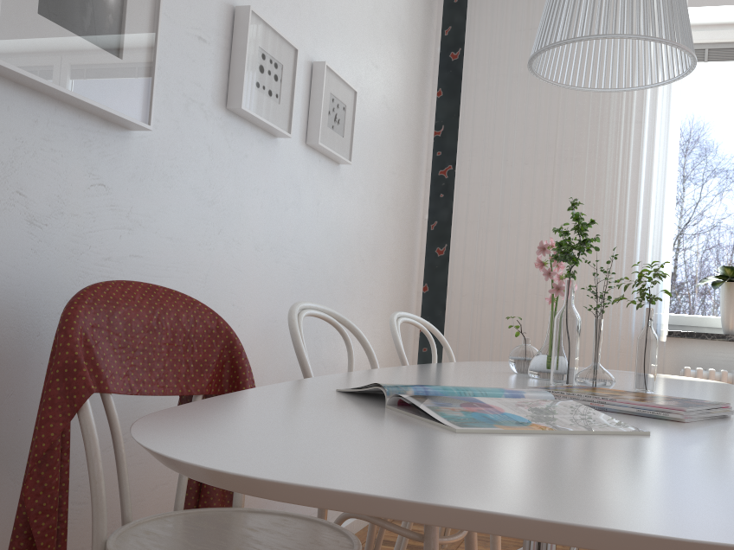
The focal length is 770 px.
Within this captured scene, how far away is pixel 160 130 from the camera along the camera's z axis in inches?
69.9

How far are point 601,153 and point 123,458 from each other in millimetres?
2860

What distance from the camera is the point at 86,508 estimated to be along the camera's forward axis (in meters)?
1.59

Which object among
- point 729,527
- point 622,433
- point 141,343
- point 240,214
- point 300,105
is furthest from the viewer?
point 300,105

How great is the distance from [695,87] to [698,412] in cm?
310

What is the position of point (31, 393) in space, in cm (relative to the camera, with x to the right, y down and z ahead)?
(-62, 22, 143)

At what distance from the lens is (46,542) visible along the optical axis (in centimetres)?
120

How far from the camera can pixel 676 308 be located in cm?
372

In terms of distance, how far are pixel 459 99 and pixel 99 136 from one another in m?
2.62

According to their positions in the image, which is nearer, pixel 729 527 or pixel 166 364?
pixel 729 527

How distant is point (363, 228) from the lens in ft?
10.1

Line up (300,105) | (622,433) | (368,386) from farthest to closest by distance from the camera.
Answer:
1. (300,105)
2. (368,386)
3. (622,433)

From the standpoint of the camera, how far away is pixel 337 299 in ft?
9.37

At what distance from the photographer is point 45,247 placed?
1.45 m

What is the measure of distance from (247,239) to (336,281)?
70 centimetres

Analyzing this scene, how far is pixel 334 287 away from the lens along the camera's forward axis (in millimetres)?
2825

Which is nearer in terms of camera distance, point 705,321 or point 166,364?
point 166,364

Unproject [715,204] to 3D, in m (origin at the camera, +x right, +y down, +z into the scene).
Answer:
(1.70, -0.34, 3.70)

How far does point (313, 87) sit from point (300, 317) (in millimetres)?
1021

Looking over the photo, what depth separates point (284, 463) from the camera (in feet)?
1.93

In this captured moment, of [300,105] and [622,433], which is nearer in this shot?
[622,433]

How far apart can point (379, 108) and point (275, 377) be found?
1330 mm

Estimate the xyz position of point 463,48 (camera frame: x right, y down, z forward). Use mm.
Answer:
(492, -1150, 3931)
